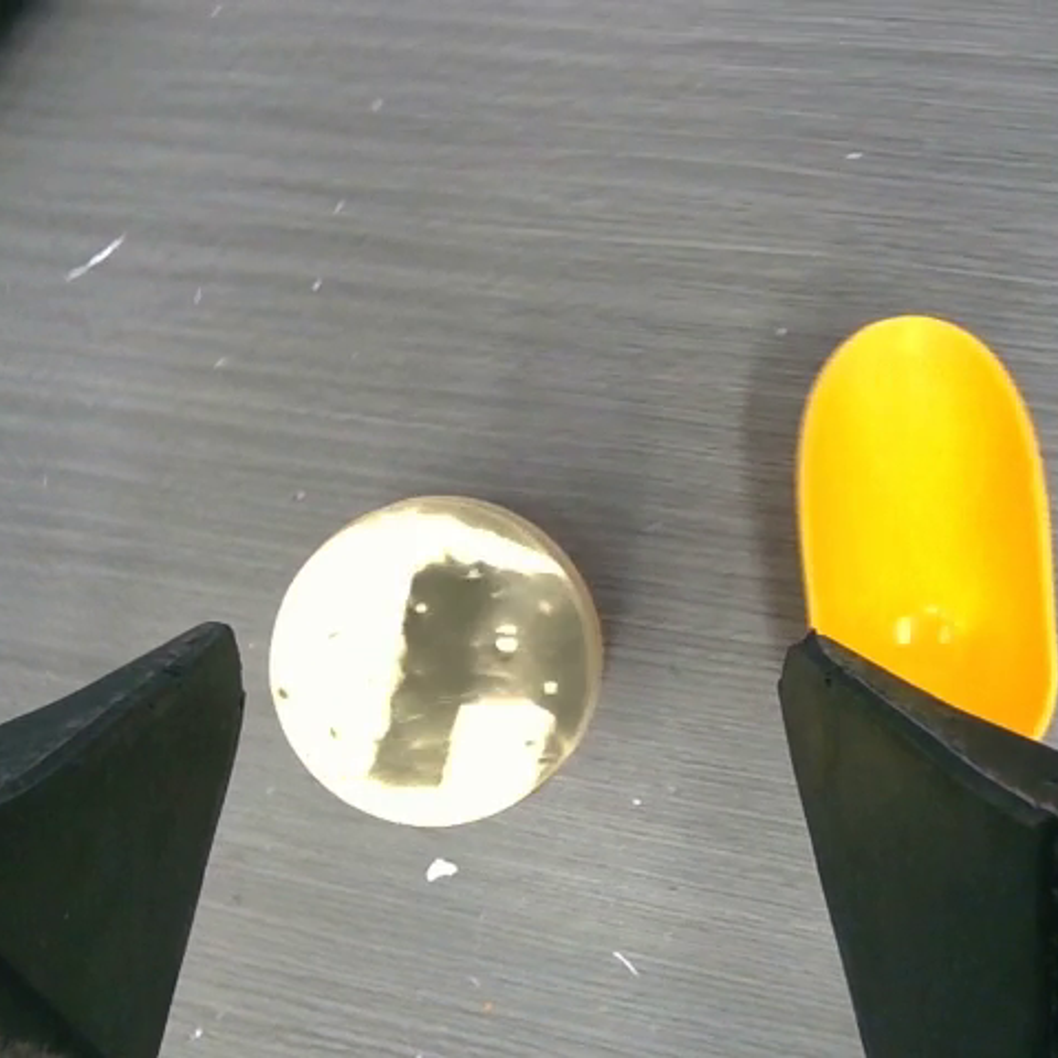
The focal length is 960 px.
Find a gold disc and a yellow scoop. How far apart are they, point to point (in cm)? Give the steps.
Gold disc: at (439, 644), depth ≈ 23.9 cm
Yellow scoop: at (926, 530), depth ≈ 24.8 cm
Offset across the image ≈ 13.0 cm
Depth offset = 24.8 − 23.9 = 0.9 cm
Straight-line distance = √(offset across the image² + depth offset²) = √(13.0² + 0.9²) = 13.0 cm
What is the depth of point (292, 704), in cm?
24.3
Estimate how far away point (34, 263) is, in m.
0.34
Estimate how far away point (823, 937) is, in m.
0.29
